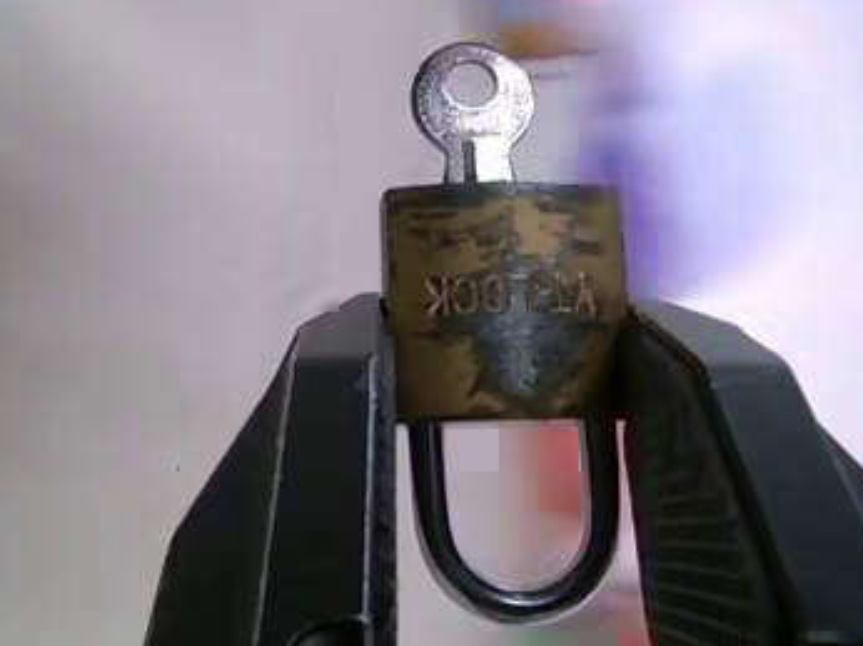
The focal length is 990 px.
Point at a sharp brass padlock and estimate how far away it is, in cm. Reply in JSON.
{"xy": [502, 270], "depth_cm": 9.5}
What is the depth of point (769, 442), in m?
0.068
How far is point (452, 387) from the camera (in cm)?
9.4
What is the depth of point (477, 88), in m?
0.107
